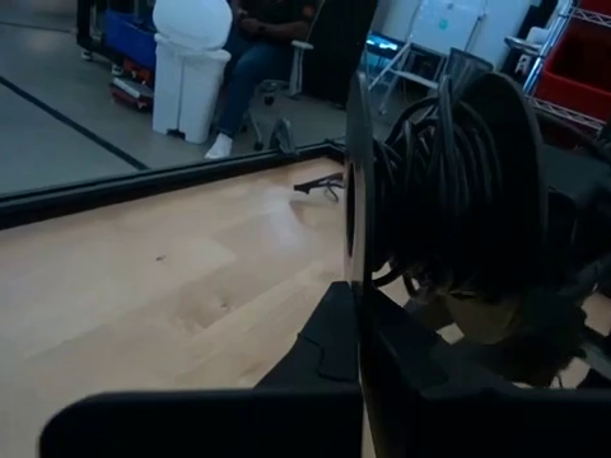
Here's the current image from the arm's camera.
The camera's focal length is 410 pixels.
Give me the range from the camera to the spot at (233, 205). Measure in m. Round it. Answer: 0.45 metres
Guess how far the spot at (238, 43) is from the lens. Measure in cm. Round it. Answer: 269 centimetres
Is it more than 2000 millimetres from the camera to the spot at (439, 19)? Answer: yes
